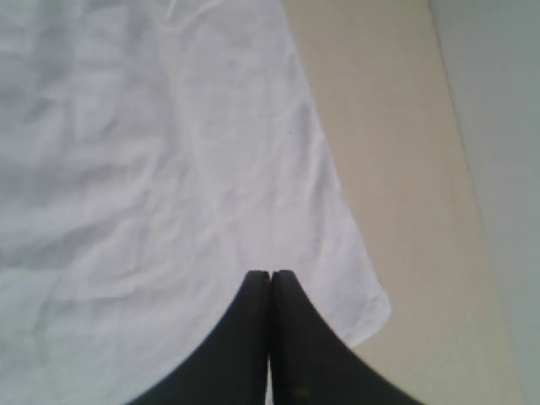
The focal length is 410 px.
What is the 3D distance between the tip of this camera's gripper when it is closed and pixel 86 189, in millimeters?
162

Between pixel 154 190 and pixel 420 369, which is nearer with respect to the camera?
pixel 154 190

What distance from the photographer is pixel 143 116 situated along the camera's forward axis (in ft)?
0.842

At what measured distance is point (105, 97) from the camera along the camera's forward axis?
0.804 ft

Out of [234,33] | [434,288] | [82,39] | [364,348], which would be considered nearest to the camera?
[82,39]

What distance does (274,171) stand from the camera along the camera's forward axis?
308 mm

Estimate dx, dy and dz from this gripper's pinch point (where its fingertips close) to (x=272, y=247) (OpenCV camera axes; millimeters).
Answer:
(3, 13, 188)

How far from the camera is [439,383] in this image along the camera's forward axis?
414 millimetres

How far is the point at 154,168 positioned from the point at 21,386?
0.140 m

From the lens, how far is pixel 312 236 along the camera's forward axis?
1.075 feet

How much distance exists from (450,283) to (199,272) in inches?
10.71

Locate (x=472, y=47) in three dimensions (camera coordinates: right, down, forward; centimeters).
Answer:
(17.5, -12.0, 36.1)

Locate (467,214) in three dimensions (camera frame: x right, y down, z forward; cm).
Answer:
(20.4, 2.8, 43.1)

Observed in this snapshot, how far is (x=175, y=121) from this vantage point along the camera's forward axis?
0.268 m

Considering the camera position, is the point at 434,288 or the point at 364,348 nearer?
the point at 364,348

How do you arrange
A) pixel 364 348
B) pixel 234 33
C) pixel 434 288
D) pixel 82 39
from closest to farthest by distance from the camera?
1. pixel 82 39
2. pixel 234 33
3. pixel 364 348
4. pixel 434 288

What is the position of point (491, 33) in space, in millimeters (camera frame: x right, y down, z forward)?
(181, -125, 342)

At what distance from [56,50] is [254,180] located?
0.145 meters

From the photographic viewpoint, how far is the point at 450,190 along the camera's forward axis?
1.368 ft

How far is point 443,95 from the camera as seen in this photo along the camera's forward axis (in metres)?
0.406

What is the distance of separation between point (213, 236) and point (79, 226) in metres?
0.083

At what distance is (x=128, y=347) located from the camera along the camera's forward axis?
25.5 cm

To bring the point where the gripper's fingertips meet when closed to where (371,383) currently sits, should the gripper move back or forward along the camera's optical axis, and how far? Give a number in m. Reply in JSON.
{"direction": "back", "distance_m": 0.054}

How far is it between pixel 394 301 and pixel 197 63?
266 millimetres

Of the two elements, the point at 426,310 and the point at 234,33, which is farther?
the point at 426,310

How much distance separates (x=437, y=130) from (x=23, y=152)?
0.347 m

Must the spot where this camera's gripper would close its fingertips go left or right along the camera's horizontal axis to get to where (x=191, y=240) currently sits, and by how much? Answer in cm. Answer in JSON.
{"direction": "left", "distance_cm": 5.1}
